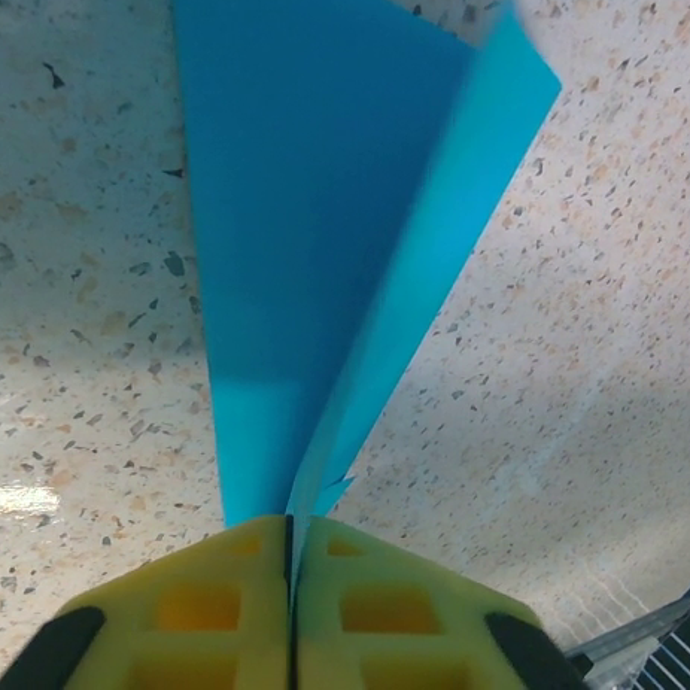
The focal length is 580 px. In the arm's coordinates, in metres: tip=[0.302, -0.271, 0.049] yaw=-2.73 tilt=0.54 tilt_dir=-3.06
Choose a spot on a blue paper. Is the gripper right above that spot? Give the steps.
Blue paper: pixel (356, 142)
Spot straight below the gripper: (206, 405)
Gap right in the picture ≈ 0.032 m
Gap up in the picture ≈ 0.049 m
Picture right, in the arm's axes = (cos(yaw), sin(yaw)) = (cos(-2.73), sin(-2.73)) = (-0.916, -0.400)
Picture up, in the arm's axes = (-sin(yaw), cos(yaw)) = (0.400, -0.916)
Move = gap right * picture right + gap up * picture up = 0.032 * (-0.916, -0.400) + 0.049 * (0.400, -0.916) = (-0.010, -0.058) m
Goal = tip + move = (0.302, -0.271) + (-0.010, -0.058) = (0.292, -0.329) m
Distance to move = sqrt((-0.010)^2 + (-0.058)^2) = 0.059 m
Lined up (within 0.02 m)? 0.059 >= 0.02, so no
